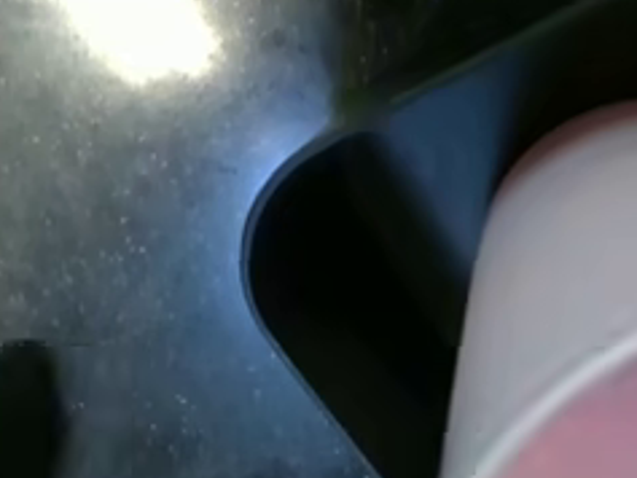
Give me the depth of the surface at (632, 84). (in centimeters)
14.8 cm

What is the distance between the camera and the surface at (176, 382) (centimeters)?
18.4 cm

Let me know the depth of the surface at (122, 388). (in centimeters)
18.6 cm

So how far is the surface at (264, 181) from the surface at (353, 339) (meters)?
0.036 m

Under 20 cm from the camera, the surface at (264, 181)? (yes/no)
Yes

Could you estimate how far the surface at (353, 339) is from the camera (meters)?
0.174 m

